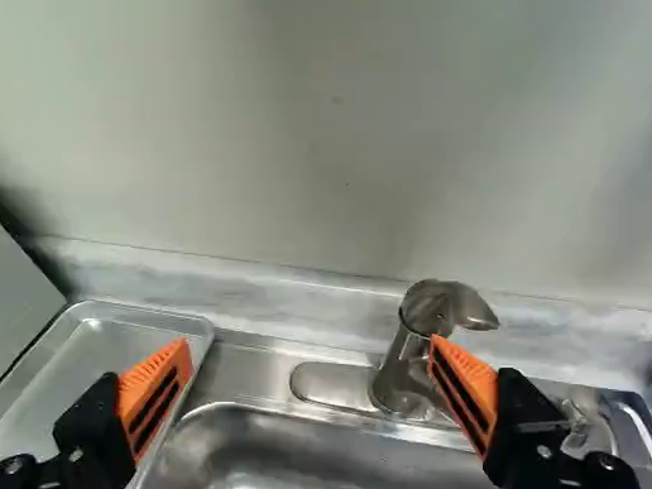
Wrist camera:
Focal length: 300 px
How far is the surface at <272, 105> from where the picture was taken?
0.262 metres.
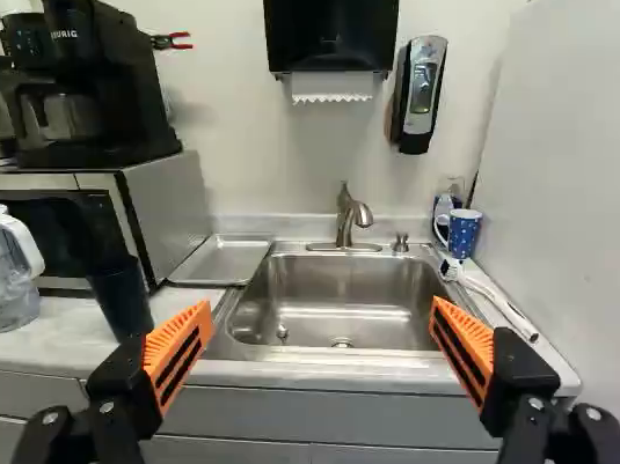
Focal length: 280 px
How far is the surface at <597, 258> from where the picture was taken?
0.399 metres.
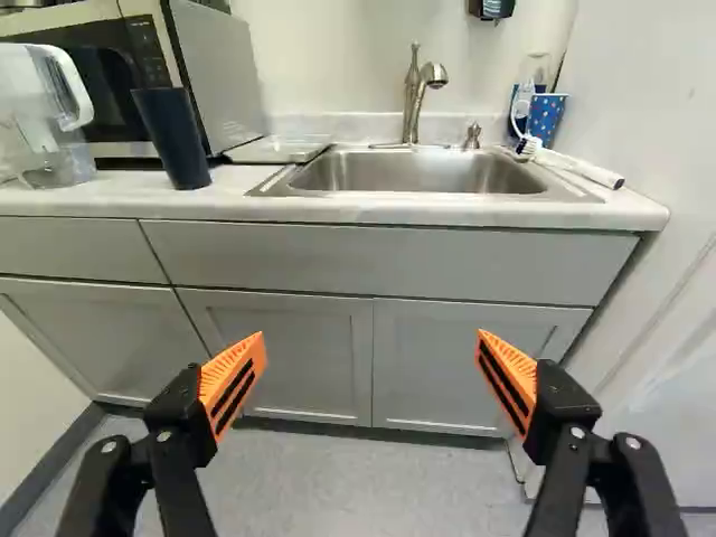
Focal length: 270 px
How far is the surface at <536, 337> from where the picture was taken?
0.526 metres.
